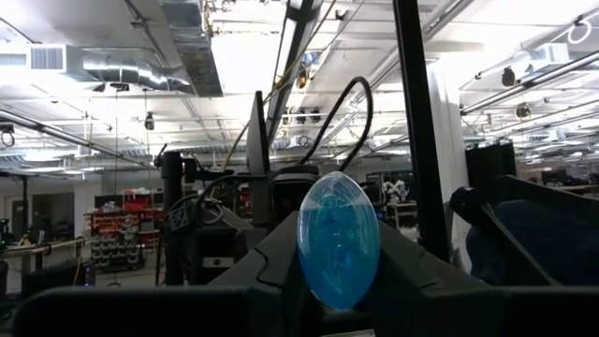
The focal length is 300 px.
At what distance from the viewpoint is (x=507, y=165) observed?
3.587 metres

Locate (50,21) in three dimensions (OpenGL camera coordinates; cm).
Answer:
(-241.2, 142.7, -286.9)

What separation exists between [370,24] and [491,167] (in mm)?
2258

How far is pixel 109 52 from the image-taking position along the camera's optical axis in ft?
10.638

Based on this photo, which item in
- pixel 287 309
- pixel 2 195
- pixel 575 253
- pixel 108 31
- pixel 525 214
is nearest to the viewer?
pixel 287 309

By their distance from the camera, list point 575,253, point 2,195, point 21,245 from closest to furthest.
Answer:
1. point 575,253
2. point 21,245
3. point 2,195

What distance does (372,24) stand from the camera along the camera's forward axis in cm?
320.9

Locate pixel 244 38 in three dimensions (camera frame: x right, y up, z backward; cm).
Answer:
(-58.6, 135.2, -308.4)

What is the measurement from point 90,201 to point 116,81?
253.9cm

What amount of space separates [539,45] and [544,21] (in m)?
0.468

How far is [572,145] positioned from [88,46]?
718.4cm

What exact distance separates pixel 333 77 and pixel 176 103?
2.442 metres

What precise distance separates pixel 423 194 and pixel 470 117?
5540mm

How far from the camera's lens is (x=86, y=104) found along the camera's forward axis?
4419mm

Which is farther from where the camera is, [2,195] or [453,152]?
[2,195]

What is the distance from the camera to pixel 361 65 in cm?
398.4

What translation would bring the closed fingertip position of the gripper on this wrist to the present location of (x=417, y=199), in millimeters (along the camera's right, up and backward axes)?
(191, -31, -415)

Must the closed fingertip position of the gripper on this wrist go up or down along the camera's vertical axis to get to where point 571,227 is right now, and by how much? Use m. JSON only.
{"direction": "down", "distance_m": 0.214}

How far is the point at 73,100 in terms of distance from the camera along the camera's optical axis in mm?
4266

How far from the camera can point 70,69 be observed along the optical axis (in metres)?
3.052

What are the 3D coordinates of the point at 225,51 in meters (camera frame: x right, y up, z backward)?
(-0.831, 1.286, -3.258)

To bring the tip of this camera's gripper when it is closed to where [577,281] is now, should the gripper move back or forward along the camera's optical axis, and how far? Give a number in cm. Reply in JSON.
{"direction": "forward", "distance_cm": 109.4}

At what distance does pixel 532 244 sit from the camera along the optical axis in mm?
1345

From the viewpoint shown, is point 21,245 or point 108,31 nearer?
point 108,31

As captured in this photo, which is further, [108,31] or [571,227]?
[108,31]

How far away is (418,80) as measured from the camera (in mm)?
523

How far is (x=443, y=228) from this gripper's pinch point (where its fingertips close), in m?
0.463
